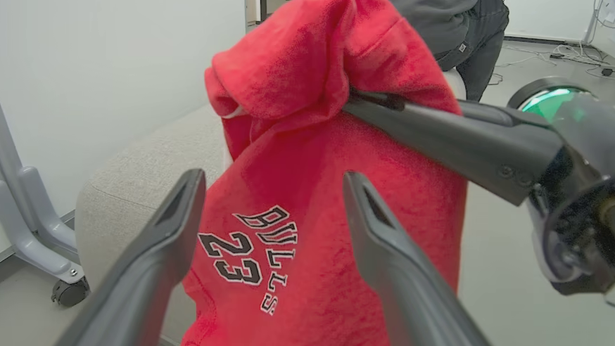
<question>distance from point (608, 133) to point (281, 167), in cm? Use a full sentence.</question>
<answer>Between point (608, 133) and point (281, 167), the distance is 11.2 cm.</answer>
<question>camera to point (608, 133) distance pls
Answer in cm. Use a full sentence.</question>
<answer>The picture puts point (608, 133) at a depth of 12.0 cm.</answer>
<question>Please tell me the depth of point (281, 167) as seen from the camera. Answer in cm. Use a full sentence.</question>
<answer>The distance from the camera to point (281, 167) is 14.9 cm.</answer>
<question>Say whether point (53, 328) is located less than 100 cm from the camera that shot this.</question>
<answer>yep</answer>
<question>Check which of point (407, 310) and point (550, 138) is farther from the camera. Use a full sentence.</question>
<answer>Of point (407, 310) and point (550, 138), the one with the larger depth is point (550, 138).</answer>
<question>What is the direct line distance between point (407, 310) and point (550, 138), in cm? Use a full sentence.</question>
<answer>Between point (407, 310) and point (550, 138), the distance is 9.4 cm.</answer>
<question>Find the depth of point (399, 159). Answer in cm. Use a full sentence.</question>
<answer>From the viewpoint of this photo, point (399, 159) is 14.0 cm away.</answer>
